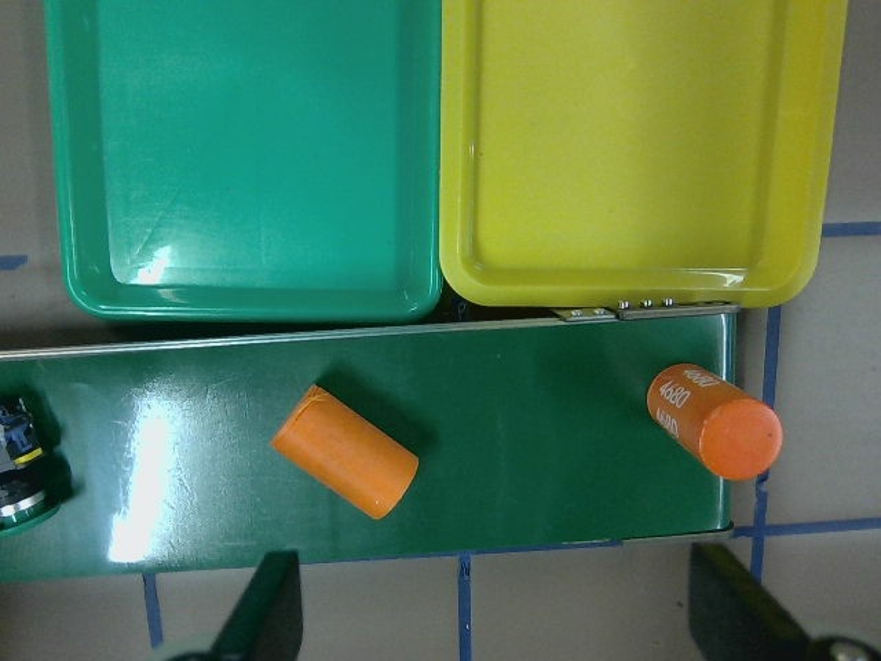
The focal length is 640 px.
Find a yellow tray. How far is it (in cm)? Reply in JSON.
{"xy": [638, 145], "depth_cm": 45.2}
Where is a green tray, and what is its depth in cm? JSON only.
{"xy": [245, 145], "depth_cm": 43.7}
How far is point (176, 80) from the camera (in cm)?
42.7
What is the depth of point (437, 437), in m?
0.414
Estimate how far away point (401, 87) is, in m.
0.435
